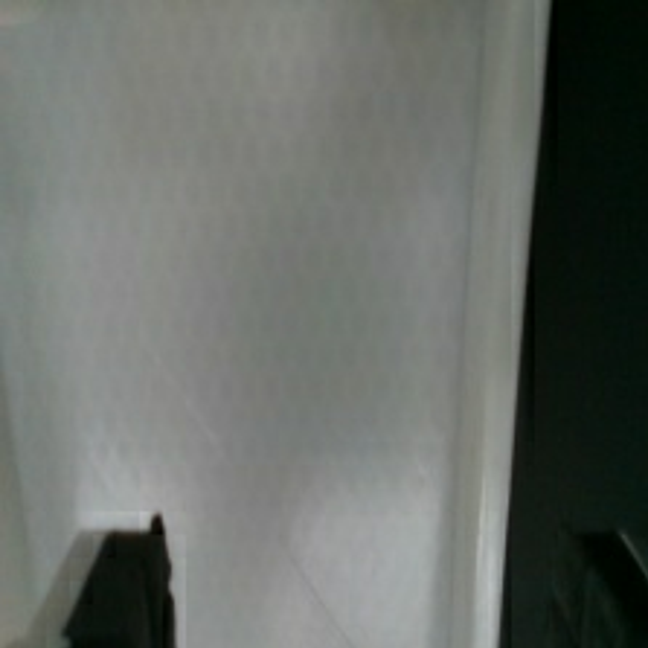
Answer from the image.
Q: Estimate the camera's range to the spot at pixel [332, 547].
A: about 14.9 centimeters
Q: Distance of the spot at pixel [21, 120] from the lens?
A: about 13.0 centimeters
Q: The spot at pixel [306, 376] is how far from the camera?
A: about 13.8 centimeters
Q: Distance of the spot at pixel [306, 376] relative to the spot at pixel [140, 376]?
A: about 5.1 centimeters
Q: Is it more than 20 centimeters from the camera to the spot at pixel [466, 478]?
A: no
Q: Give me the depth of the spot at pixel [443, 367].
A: about 13.5 centimeters
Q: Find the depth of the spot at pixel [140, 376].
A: about 14.2 centimeters
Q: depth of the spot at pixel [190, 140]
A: about 12.8 centimeters
